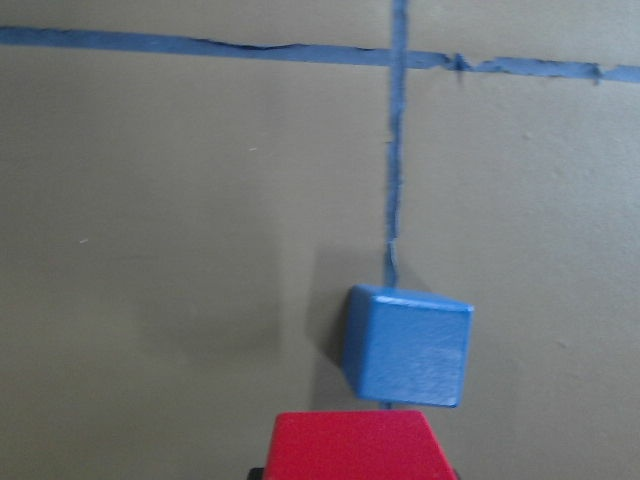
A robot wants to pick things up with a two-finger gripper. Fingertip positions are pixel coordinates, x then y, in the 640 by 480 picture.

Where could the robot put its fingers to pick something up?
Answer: [[320, 351], [471, 335]]

